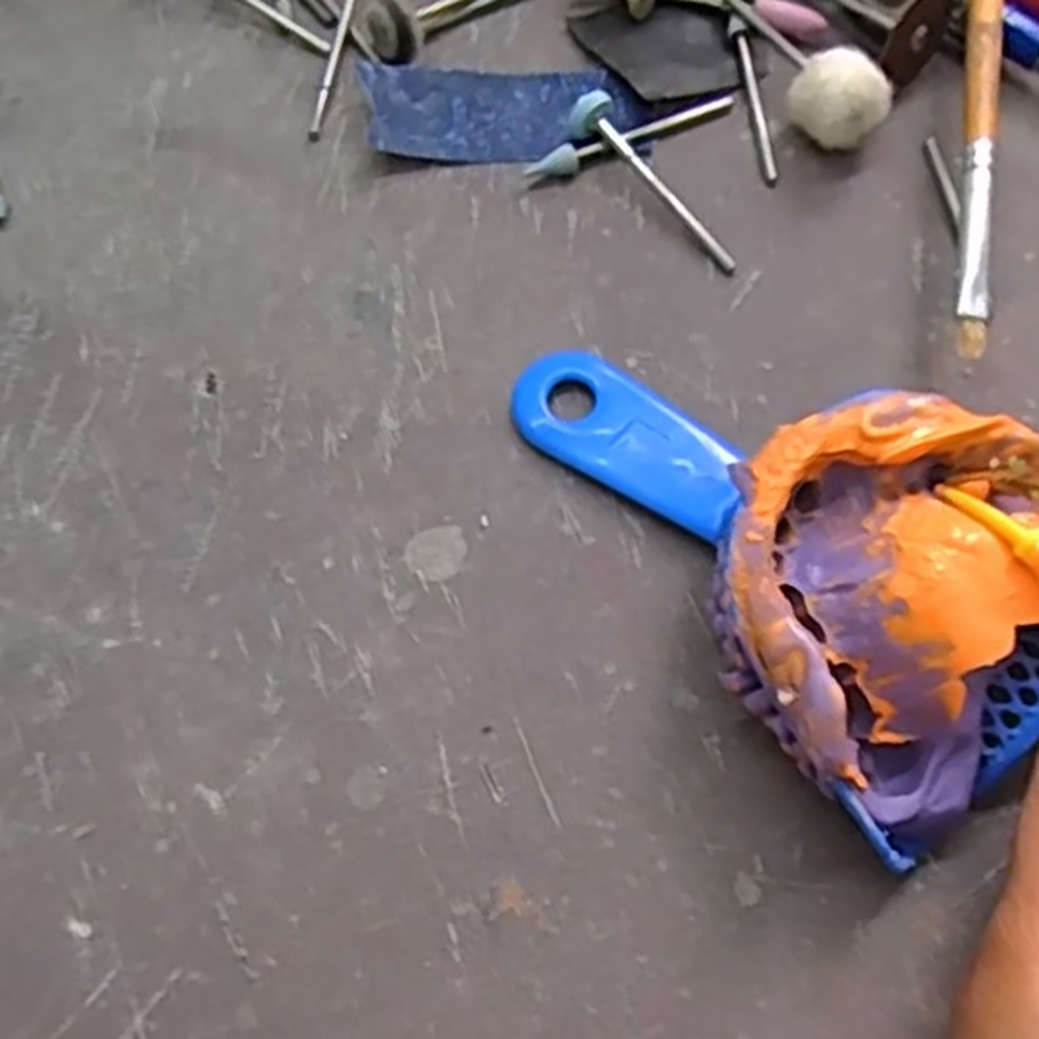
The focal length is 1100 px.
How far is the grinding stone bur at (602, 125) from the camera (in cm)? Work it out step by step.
Edge pixels: (590, 92), (730, 276)
Real span ≈ 4.7 cm
Apparent span = √((730 − 590)² + (276 − 92)²) = 231 px
Depth = focal length × real span ÷ apparent span = 1100 × 4.7 ÷ 231 = 22.4 cm
